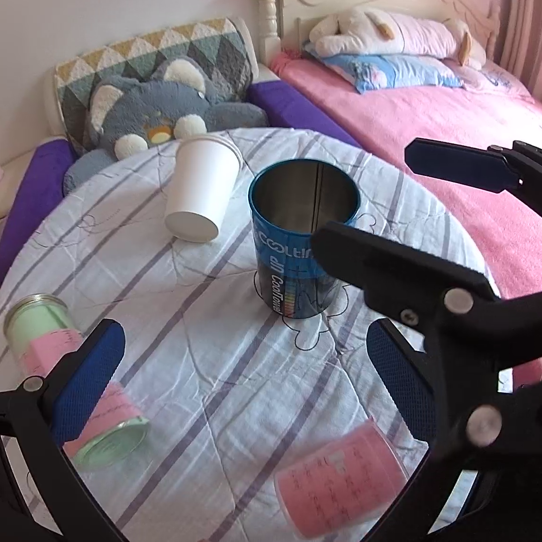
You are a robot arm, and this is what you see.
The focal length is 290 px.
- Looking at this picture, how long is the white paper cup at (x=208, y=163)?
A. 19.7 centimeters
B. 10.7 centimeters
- B
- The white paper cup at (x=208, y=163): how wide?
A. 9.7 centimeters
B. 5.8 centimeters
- B
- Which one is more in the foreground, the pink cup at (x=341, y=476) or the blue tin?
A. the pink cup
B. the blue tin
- A
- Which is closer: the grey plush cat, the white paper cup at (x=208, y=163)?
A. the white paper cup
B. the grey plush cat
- A
